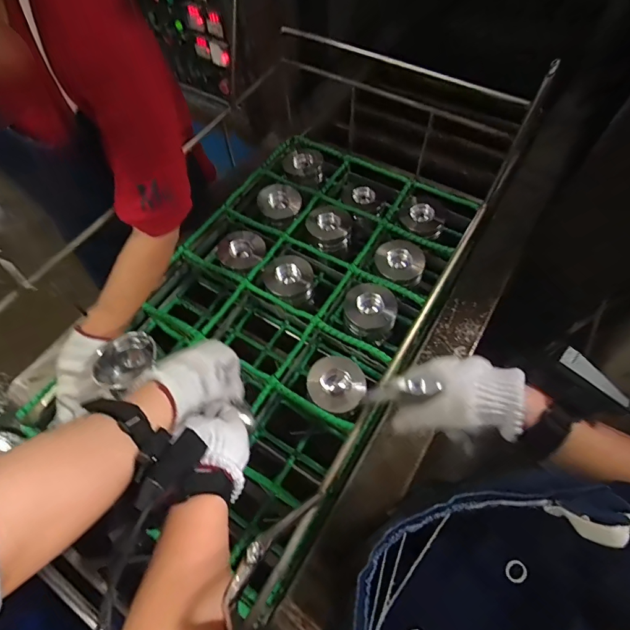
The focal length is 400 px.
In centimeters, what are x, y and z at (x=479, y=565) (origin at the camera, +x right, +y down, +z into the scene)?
(9.7, 14.8, 23.5)

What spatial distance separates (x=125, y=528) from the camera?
32.4cm

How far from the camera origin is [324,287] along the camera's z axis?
83.6 cm

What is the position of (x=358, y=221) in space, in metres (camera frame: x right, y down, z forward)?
(0.094, -0.200, 0.846)

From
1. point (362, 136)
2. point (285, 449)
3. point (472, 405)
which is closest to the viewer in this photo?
point (472, 405)

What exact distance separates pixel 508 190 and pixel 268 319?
62.7 cm

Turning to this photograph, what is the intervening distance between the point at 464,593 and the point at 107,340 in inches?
22.12

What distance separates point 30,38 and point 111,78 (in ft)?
0.29

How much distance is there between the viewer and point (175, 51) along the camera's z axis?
1124 mm

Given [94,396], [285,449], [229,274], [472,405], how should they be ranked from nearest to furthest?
[472,405] → [94,396] → [285,449] → [229,274]

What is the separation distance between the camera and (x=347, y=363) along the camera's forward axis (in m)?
0.66

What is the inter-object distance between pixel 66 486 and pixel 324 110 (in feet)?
3.53

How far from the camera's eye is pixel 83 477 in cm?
28.6

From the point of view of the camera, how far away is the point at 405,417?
42.2 cm

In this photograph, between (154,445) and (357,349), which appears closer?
(154,445)

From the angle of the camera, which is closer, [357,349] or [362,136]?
[357,349]

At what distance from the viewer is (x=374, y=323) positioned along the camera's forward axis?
0.72 meters

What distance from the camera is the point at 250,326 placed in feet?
3.32

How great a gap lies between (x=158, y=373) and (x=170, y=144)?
368mm

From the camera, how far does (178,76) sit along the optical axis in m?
1.19

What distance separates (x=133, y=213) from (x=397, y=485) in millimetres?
569

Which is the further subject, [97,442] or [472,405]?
[472,405]

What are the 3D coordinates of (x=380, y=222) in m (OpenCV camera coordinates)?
(0.135, -0.189, 0.813)
